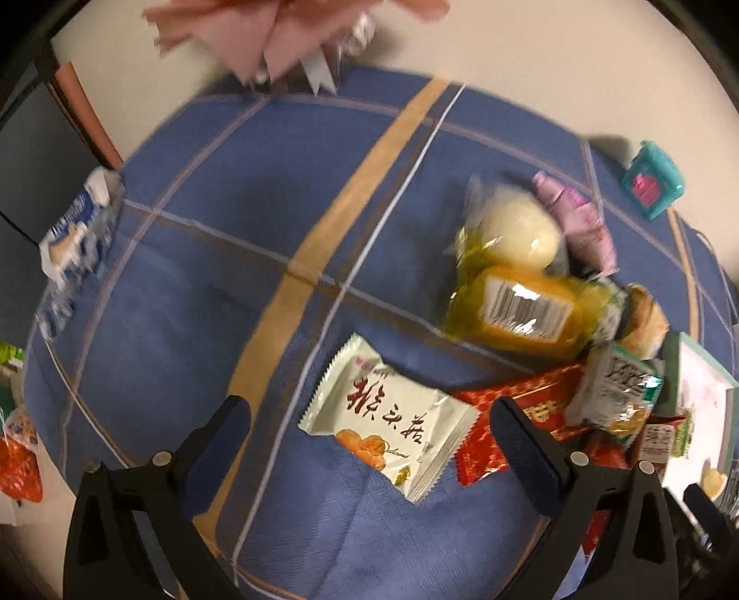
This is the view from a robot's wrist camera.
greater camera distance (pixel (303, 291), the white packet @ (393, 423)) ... Pixel (303, 291).
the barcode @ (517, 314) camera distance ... 131 mm.
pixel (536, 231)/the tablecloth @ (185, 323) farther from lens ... The tablecloth @ (185, 323).
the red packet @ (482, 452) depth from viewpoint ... 150 mm.
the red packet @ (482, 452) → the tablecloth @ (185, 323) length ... 226 mm.
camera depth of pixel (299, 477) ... 151 mm.
